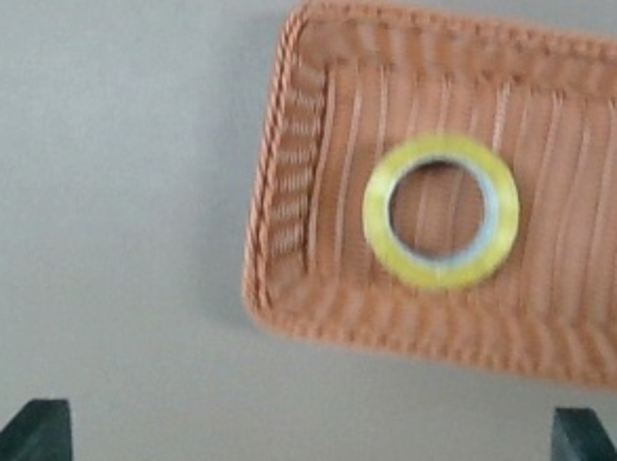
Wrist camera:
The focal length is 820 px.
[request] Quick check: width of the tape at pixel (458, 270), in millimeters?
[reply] The tape at pixel (458, 270): about 119 mm.
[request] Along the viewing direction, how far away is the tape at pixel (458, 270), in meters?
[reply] It's 0.626 m away.
